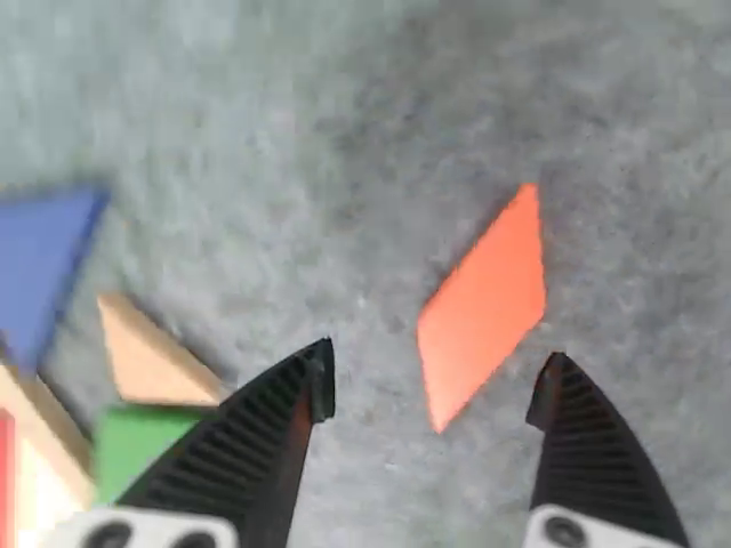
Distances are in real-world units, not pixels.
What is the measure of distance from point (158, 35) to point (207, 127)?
0.026 metres

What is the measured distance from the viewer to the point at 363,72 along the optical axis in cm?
13.7

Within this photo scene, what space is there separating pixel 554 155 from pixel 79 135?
0.134 meters

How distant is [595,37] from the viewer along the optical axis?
0.416ft

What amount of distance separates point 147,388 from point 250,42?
0.109 metres

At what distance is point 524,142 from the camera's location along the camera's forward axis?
136 millimetres

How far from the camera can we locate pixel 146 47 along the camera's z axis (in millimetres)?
142

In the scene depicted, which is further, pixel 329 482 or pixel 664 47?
pixel 329 482

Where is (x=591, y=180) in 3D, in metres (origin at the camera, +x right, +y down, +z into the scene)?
(0.061, -0.023, 0.137)

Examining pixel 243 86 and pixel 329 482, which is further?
pixel 329 482

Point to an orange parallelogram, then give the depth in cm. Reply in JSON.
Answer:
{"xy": [482, 306], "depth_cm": 14.7}

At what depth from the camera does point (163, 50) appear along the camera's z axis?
0.142 meters

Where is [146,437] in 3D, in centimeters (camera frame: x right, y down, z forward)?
(-6.8, 5.4, 16.6)

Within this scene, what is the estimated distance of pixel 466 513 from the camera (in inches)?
6.75

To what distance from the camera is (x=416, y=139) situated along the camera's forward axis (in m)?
0.140

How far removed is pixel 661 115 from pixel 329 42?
0.086m

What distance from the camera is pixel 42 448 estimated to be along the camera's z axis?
0.588 feet

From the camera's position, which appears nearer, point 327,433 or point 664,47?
point 664,47
